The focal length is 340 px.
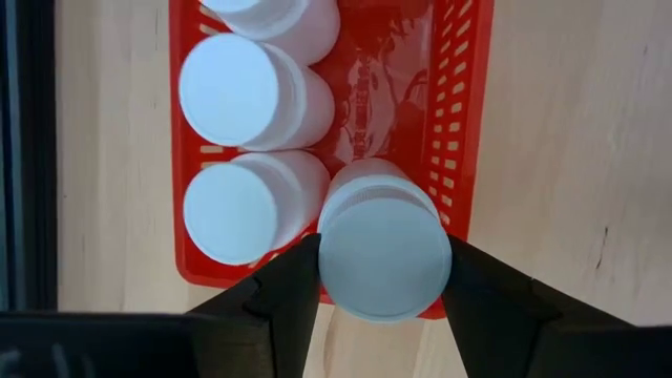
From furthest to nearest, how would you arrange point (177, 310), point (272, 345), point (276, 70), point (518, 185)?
point (177, 310)
point (518, 185)
point (276, 70)
point (272, 345)

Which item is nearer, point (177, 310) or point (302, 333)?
point (302, 333)

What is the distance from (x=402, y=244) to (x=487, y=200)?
97mm

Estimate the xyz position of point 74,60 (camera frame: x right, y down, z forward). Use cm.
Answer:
(-15.5, -7.7, 19.7)

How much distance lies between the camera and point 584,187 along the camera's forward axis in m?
0.157

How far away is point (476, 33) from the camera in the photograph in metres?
0.111

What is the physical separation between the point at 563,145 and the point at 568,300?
0.118 m

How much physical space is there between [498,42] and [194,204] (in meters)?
0.149

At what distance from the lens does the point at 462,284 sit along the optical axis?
8.6 cm

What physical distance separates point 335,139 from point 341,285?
99 millimetres

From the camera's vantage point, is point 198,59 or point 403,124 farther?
point 403,124

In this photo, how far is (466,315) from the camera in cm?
8.4

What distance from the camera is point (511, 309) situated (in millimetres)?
65

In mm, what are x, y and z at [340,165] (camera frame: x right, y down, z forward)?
(1, -14, 175)

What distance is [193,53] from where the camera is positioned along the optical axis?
0.356 ft

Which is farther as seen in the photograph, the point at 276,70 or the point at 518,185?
the point at 518,185

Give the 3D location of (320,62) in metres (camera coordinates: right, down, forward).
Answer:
(-0.009, -0.065, 0.170)

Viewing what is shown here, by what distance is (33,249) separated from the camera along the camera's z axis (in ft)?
0.683

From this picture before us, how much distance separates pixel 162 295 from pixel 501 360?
20.0cm

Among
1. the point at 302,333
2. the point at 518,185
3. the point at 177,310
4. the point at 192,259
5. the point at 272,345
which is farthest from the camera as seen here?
the point at 177,310

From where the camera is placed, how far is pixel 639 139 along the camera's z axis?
15.1cm

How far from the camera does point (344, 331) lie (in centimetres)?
18.9
